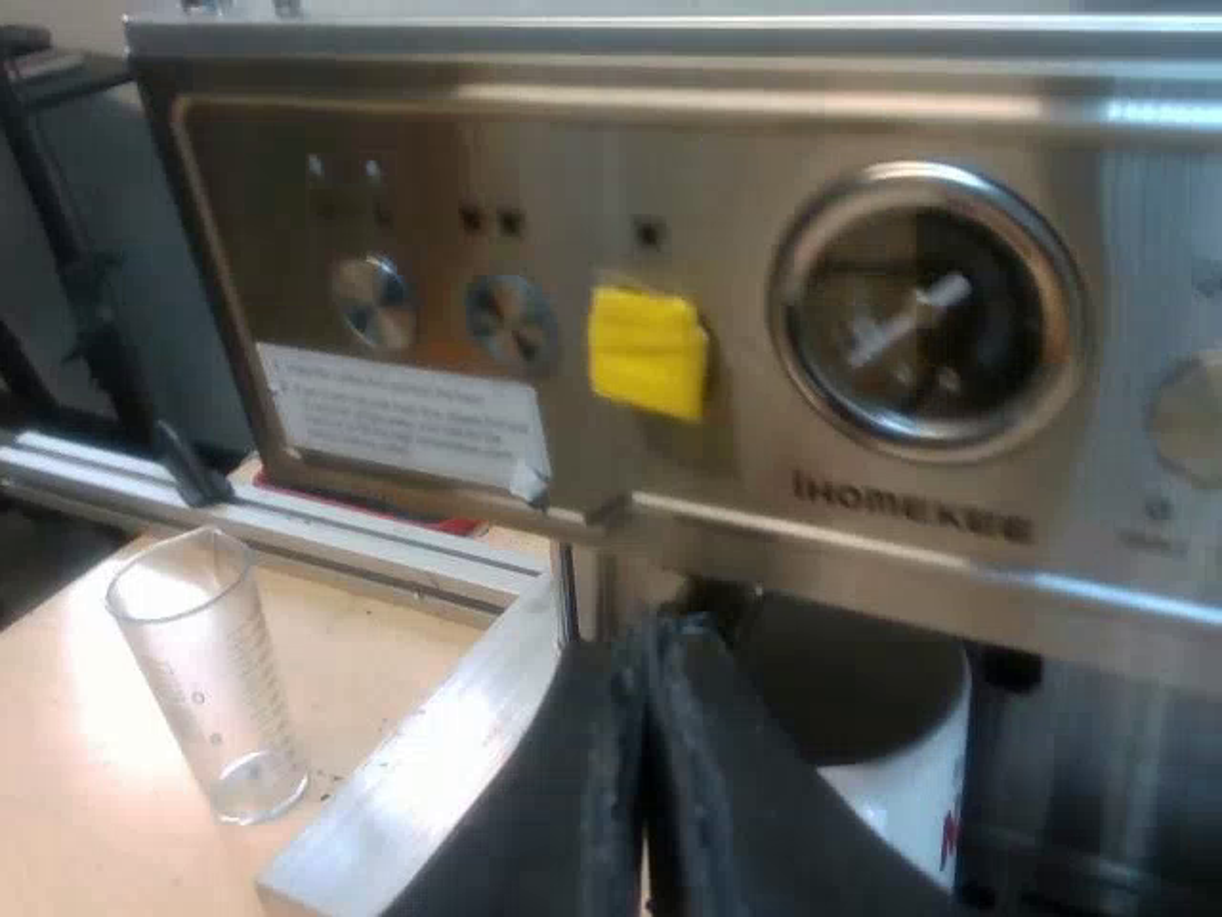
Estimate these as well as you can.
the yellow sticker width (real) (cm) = 2.1
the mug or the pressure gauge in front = pressure gauge
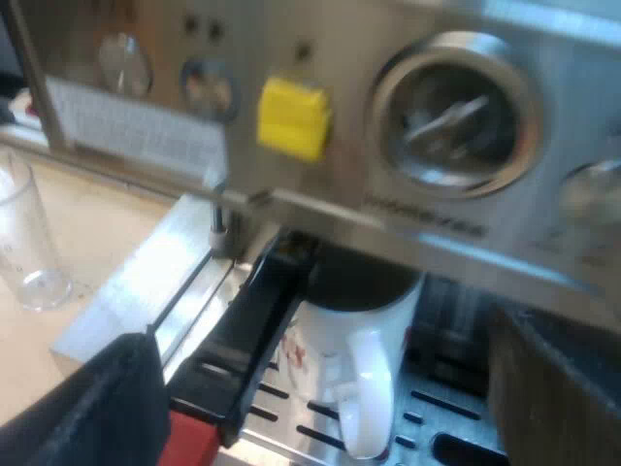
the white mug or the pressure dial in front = pressure dial
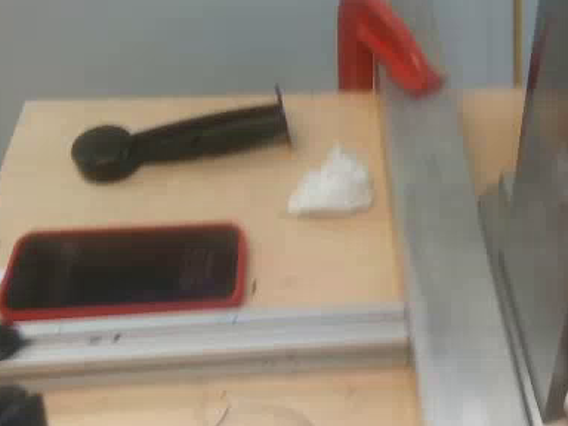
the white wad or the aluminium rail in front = aluminium rail
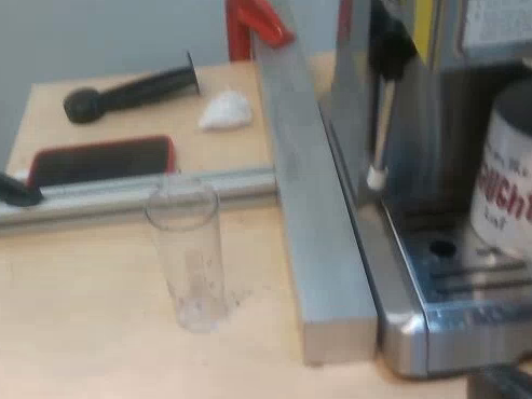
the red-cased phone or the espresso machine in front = espresso machine
